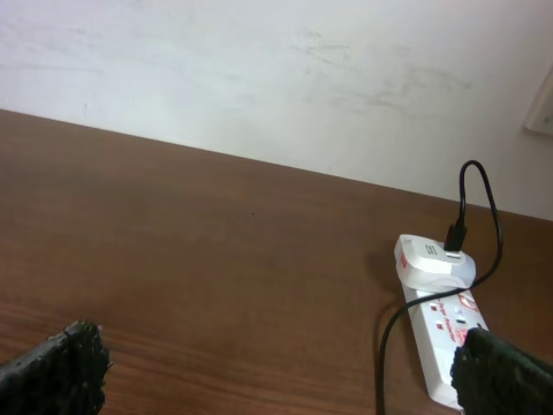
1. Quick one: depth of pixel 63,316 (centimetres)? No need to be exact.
Around 30cm.
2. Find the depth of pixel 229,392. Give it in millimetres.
264mm from the camera.
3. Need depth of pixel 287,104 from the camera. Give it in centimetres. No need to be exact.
Maybe 58cm.
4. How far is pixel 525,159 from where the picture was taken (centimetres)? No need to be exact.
58cm or so.
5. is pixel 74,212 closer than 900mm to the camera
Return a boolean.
True
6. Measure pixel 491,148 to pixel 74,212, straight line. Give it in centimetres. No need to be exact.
Best guess: 59cm.
